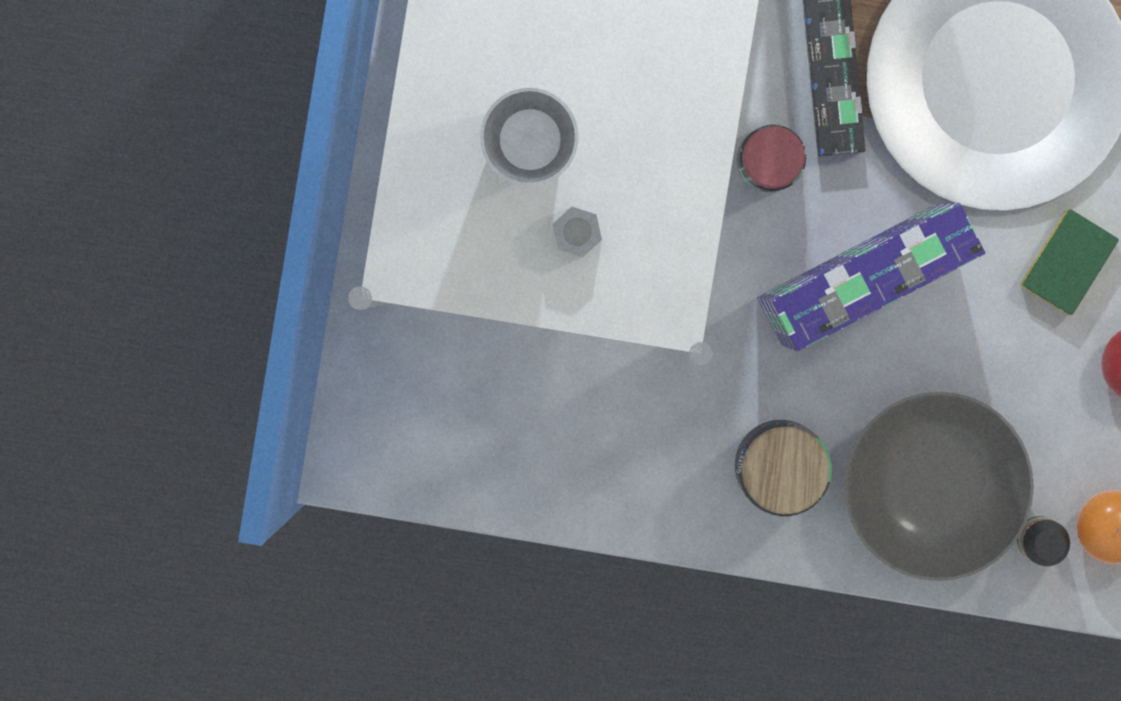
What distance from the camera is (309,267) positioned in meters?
3.615

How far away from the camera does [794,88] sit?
402.1cm

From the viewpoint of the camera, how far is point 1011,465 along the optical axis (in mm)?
4001

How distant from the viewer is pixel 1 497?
4.781 metres

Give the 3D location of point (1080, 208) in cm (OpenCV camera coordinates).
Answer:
(50.5, -13.7, 402.3)

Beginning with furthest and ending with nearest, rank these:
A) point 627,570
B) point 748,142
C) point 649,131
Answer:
point 627,570 > point 748,142 > point 649,131

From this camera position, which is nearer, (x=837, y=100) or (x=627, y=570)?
(x=837, y=100)

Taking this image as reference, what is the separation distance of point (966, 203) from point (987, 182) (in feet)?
0.097

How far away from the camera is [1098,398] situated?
13.212 ft

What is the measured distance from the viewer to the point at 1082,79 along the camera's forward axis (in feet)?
13.167

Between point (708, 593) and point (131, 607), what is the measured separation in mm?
666

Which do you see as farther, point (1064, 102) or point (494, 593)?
point (494, 593)

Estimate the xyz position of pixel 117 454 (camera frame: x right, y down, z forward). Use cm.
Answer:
(-51.1, 12.0, 477.9)

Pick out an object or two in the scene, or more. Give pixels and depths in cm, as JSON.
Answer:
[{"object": "cup", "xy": [529, 137], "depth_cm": 354.1}, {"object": "sponge", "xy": [1069, 262], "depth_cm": 399.4}]

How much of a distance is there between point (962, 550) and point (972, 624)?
31.00 inches

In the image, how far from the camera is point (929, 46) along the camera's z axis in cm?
401.5

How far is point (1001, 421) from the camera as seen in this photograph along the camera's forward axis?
397.5 cm

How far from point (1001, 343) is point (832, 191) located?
0.221 m
